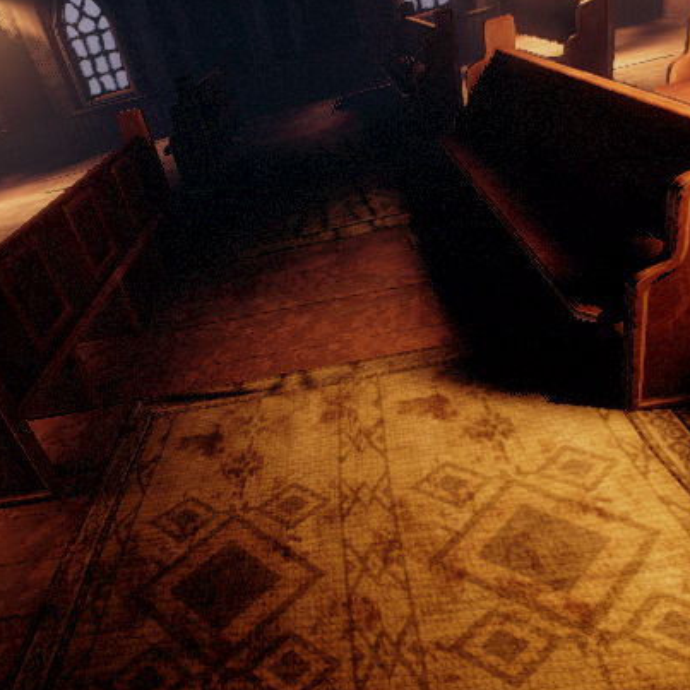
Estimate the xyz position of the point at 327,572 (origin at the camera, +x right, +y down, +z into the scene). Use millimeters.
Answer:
(-74, 799, 2101)

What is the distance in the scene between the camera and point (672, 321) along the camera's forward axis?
87.4 inches

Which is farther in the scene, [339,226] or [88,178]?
[339,226]

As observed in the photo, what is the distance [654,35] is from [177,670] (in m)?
10.2

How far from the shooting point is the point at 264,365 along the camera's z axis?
3.25 metres

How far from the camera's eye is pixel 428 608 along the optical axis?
76.5 inches

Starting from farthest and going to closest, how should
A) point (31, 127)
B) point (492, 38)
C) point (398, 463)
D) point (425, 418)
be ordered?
point (31, 127), point (492, 38), point (425, 418), point (398, 463)

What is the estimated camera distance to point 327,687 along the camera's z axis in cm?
181

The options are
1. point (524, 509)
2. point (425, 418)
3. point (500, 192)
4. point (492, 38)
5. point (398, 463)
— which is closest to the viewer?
point (524, 509)

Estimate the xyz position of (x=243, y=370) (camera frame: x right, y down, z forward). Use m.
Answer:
(-0.61, 0.14, 3.25)

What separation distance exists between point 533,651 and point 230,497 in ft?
4.11

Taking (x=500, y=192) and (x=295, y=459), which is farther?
(x=500, y=192)

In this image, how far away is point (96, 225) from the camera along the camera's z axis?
11.3ft

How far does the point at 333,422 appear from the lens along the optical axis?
2714 millimetres

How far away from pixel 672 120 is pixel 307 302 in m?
2.28

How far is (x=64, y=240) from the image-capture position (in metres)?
3.07

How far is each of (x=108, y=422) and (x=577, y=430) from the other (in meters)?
2.39

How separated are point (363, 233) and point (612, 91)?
7.16ft

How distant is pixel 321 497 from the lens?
2.37 meters

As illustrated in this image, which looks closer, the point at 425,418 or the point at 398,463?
the point at 398,463

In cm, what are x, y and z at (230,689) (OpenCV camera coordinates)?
(-37, 106, 185)

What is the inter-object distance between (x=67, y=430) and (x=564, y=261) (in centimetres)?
278

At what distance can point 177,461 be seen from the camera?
8.84 feet
